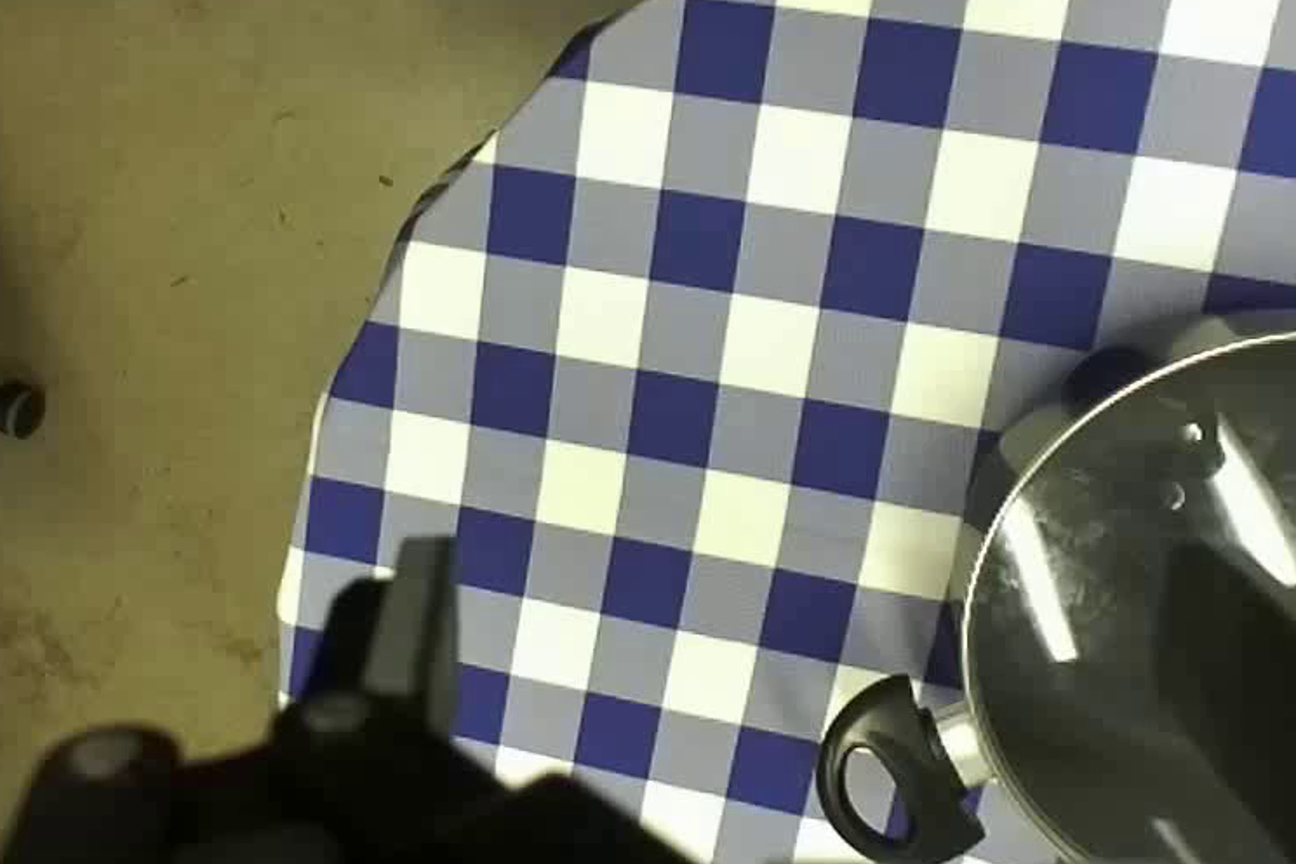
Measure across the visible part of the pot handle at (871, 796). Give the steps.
Real span: about 5.7 cm
Opposite edges: (831, 820), (945, 752)
Span in pixels = sqrt((945 - 831)^2 + (820 - 752)^2) = 133 px
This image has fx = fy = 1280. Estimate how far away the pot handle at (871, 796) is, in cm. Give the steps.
Depth = focal length * real span / span in pixels = 1280 * 5.7 / 133 = 54.9 cm
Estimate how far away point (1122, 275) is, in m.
0.571
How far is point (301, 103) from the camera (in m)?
1.456
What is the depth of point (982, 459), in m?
0.606
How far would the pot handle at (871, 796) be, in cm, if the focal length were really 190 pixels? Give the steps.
Depth = focal length * real span / span in pixels = 190 * 5.7 / 133 = 8.1 cm
